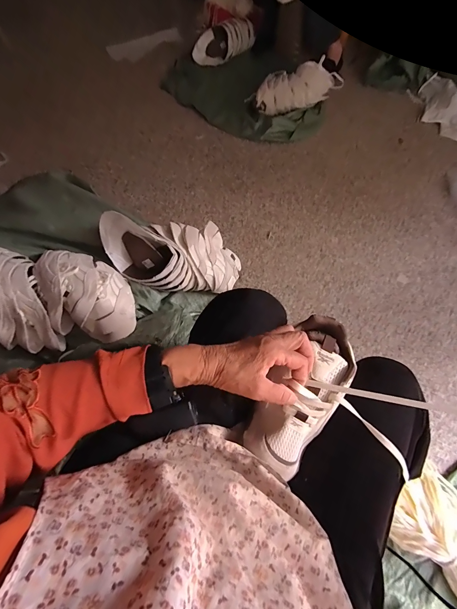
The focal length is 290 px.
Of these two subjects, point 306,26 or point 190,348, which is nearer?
point 190,348

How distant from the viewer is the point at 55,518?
20.2cm

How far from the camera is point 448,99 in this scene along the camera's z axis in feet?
4.374

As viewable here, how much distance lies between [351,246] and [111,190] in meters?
0.912

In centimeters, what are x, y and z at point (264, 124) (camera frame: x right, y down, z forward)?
(15.4, -76.5, 124.5)

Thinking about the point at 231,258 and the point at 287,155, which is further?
the point at 287,155

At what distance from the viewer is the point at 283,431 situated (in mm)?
356

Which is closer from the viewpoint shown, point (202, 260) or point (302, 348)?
point (302, 348)

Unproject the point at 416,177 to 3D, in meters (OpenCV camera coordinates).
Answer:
(0.766, -0.518, 1.191)

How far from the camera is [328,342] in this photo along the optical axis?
0.386 metres

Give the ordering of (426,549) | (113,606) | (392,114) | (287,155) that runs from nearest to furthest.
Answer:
(113,606)
(426,549)
(287,155)
(392,114)

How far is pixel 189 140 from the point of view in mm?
1270

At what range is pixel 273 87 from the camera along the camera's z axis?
1222mm

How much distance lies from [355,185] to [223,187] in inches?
20.78

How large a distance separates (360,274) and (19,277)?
3.102 ft

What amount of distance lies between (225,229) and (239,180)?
25.4 centimetres

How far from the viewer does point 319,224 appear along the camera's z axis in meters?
1.062

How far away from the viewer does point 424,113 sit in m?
1.346

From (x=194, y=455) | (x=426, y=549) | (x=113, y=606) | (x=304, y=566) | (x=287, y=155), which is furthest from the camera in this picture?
(x=287, y=155)

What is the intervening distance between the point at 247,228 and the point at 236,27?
117.9cm

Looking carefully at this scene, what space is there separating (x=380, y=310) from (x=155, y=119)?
124.8cm

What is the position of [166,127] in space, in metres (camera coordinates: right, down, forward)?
(-0.279, -0.789, 1.307)

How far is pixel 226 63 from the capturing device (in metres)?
1.493
